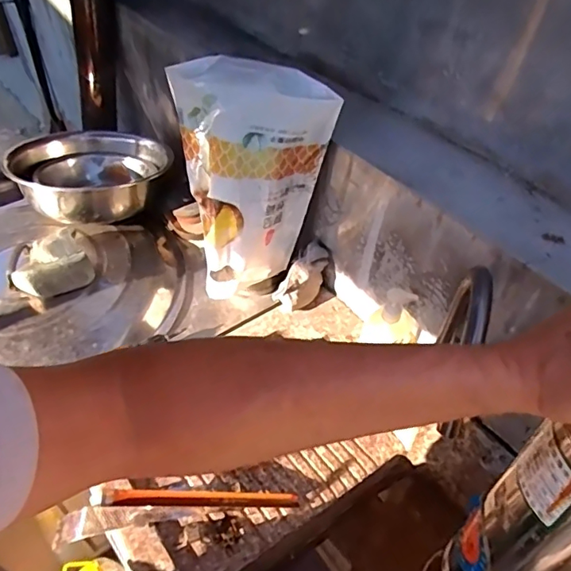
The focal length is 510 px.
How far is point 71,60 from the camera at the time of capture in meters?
1.532

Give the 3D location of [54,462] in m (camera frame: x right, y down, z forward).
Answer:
(-0.113, 0.086, 0.247)

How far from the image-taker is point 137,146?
1.094 metres

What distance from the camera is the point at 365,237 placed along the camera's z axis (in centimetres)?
81.9

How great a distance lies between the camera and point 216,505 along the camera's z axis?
694 mm

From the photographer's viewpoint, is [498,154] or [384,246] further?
[384,246]

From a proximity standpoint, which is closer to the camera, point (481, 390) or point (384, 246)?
point (481, 390)

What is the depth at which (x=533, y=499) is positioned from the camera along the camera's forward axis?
1.062 ft

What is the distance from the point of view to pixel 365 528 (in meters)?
0.922

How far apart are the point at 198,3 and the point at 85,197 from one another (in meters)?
0.505

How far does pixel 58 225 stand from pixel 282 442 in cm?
80.6

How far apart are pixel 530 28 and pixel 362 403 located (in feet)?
1.839

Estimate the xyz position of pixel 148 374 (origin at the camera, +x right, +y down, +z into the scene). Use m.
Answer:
(-0.078, 0.051, 0.289)

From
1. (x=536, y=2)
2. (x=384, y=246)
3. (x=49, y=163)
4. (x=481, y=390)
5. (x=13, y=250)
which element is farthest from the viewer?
(x=49, y=163)

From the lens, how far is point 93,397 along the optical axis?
0.898 ft

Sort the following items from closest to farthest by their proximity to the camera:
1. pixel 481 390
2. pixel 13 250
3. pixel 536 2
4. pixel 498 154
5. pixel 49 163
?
pixel 481 390 → pixel 536 2 → pixel 498 154 → pixel 13 250 → pixel 49 163

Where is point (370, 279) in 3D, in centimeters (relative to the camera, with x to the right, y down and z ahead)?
(14.1, -0.9, 85.0)

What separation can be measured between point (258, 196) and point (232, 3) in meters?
0.478

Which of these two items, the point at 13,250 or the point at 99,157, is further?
the point at 99,157

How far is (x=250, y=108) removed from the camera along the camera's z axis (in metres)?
0.694

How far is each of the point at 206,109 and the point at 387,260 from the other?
353 mm

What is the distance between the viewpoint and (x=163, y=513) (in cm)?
67.4

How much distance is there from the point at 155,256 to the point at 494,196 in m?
0.658
